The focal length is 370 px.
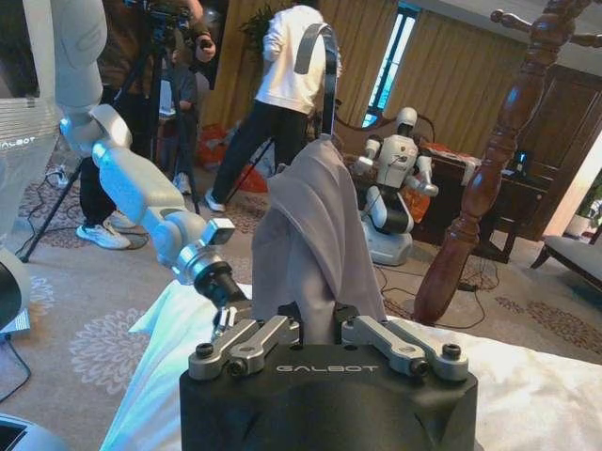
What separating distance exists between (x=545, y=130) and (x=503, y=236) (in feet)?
4.443

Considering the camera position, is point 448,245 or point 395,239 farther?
point 395,239

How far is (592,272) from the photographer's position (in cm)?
307.6

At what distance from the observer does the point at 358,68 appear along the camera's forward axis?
476.4cm

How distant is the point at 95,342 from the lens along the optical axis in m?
1.372

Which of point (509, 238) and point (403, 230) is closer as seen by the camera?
point (403, 230)

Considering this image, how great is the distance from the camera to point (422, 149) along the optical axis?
9.421 feet

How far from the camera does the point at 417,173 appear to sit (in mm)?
2922

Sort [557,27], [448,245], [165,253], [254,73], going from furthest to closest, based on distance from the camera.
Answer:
[254,73], [448,245], [557,27], [165,253]

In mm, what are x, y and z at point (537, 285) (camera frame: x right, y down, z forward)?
(2167, 511, 3272)

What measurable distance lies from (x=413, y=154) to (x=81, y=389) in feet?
8.200

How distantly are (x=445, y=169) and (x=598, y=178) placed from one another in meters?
2.852

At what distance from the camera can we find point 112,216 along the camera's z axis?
7.058 feet

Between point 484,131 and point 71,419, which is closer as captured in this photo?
point 71,419

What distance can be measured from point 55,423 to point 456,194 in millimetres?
3216

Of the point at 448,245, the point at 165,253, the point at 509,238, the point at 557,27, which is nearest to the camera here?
the point at 165,253

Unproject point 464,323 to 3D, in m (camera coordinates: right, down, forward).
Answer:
(1.046, 0.595, 2.278)

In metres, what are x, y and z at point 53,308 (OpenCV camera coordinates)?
(-0.982, 0.325, 1.470)

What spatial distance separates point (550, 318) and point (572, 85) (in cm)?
299.1

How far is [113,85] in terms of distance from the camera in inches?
65.44

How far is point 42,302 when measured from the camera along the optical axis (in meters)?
1.488

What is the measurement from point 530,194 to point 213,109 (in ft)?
11.858

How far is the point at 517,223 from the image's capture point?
3560 millimetres
